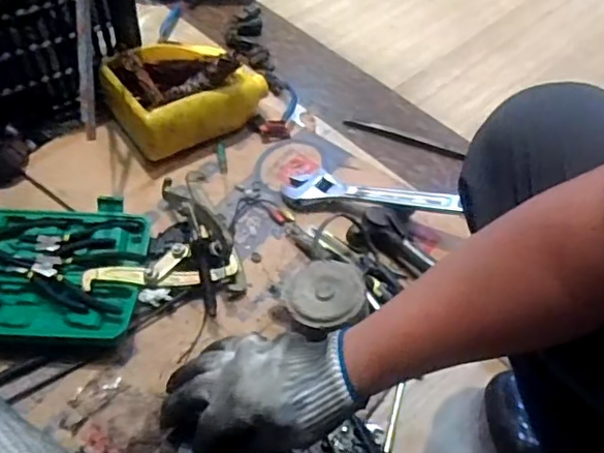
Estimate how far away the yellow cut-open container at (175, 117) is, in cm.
93.3
